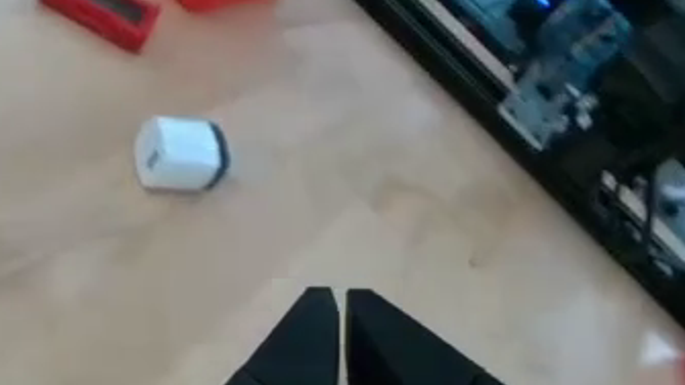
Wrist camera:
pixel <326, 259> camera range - 355 millimetres
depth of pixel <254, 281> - 312 millimetres
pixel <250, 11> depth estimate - 476 millimetres
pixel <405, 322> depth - 92 millimetres
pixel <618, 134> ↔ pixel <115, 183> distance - 452 millimetres
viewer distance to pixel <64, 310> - 239 millimetres
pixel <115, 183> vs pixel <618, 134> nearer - pixel <115, 183>
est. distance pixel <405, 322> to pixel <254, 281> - 226 millimetres
